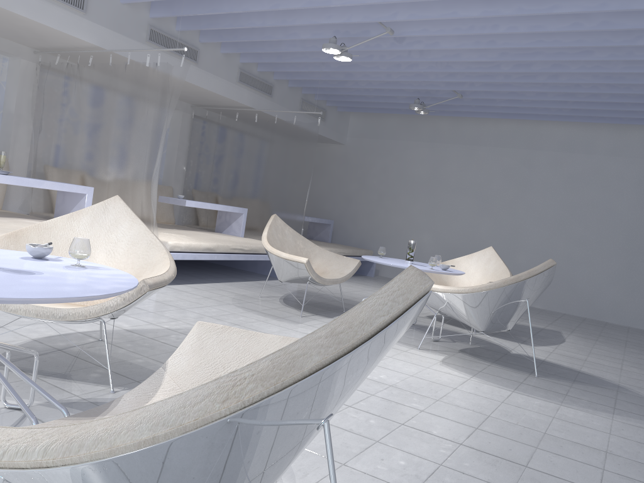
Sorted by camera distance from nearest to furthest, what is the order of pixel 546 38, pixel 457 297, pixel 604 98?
pixel 457 297, pixel 546 38, pixel 604 98

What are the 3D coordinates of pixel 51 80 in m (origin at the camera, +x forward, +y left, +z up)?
(5.30, 2.57, 1.53)

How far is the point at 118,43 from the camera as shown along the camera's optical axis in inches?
203

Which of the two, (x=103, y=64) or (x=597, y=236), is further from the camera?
(x=597, y=236)

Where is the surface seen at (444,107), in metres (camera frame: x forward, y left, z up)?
(7.52, -1.66, 1.81)

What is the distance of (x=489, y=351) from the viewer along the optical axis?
412cm

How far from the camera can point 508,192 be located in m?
7.85

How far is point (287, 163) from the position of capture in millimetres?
6622

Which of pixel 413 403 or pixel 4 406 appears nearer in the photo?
pixel 4 406

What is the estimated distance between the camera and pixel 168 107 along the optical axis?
451cm

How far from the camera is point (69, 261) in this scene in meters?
1.87

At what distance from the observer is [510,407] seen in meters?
2.80

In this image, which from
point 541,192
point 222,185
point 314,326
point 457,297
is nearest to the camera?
point 457,297

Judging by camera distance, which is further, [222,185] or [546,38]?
[222,185]

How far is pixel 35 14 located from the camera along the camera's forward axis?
14.6 feet

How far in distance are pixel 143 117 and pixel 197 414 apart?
449 centimetres

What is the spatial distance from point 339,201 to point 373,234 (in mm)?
840

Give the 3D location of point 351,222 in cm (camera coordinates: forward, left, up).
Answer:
(905, -48, 30)

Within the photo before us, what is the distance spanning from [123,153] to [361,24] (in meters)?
2.40

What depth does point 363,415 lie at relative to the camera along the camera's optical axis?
93.4 inches

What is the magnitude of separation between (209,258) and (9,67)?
110 inches

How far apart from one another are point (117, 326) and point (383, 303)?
273 cm

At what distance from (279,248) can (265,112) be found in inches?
117
